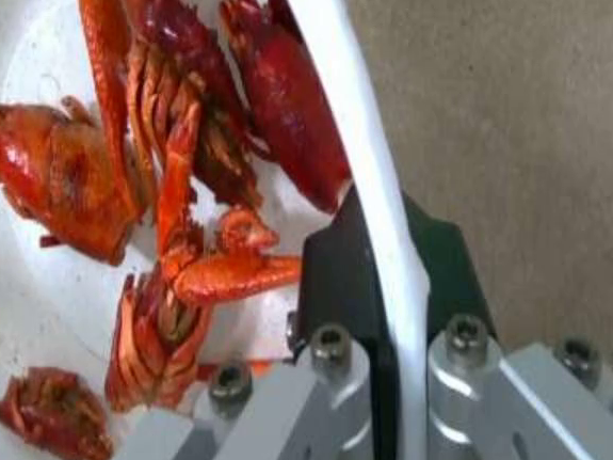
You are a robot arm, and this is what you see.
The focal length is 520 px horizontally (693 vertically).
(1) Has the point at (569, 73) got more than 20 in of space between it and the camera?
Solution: yes
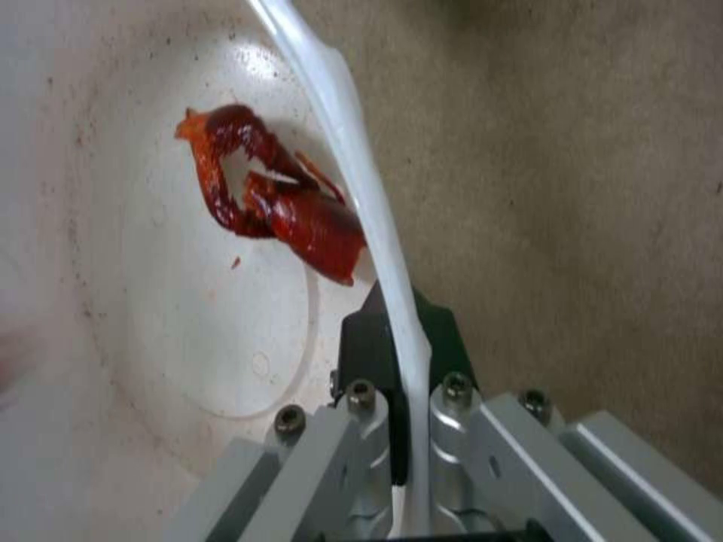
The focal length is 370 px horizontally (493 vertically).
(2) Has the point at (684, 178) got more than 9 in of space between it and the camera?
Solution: yes
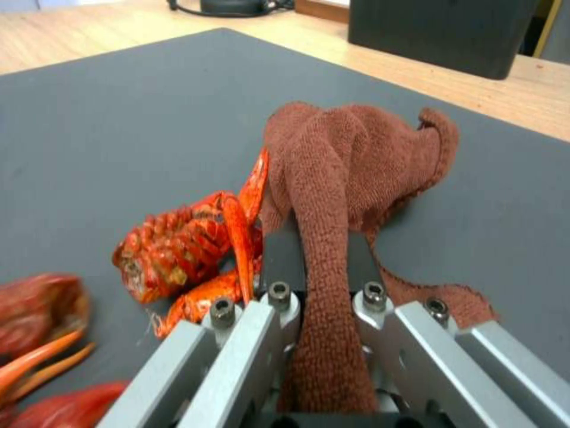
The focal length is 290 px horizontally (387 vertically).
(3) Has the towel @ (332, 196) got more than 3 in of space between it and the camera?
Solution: yes
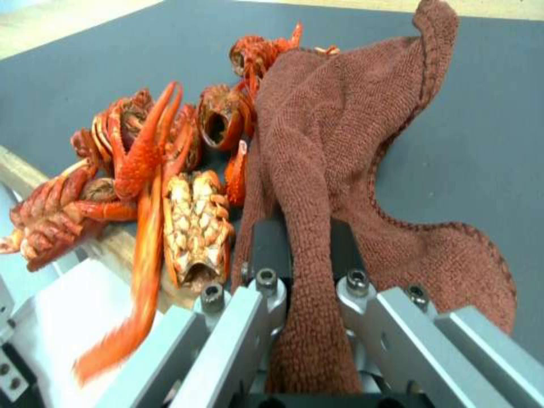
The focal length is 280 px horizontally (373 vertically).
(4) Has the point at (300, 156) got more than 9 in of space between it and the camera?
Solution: no
